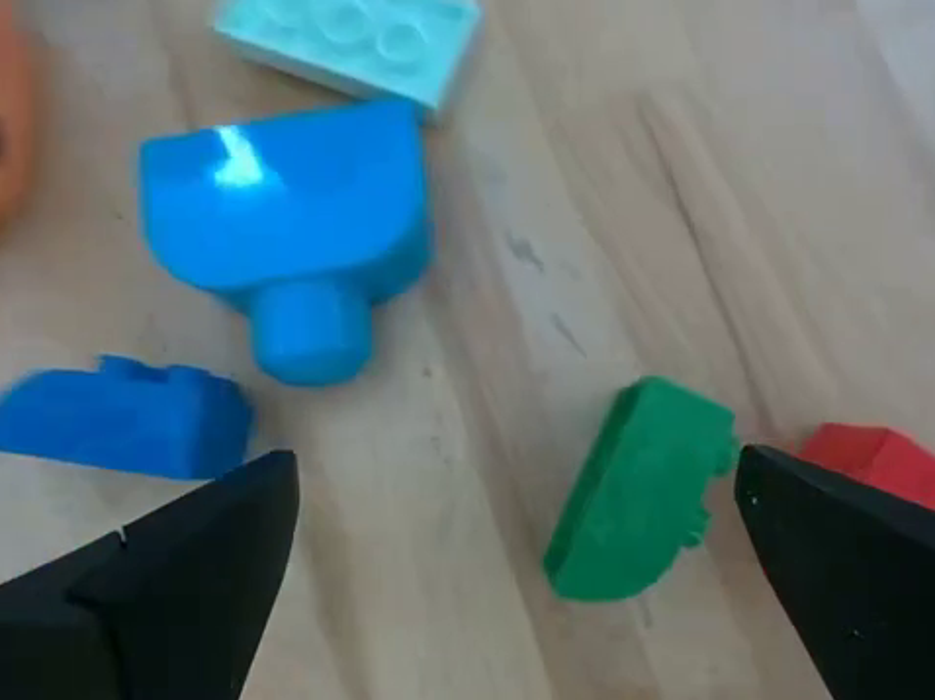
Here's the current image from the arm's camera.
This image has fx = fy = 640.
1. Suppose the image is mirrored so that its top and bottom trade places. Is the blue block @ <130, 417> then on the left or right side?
left
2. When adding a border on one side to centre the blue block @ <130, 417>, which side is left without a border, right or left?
right
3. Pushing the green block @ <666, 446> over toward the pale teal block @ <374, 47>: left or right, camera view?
left
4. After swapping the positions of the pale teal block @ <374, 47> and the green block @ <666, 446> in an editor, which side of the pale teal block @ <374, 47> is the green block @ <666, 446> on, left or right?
left
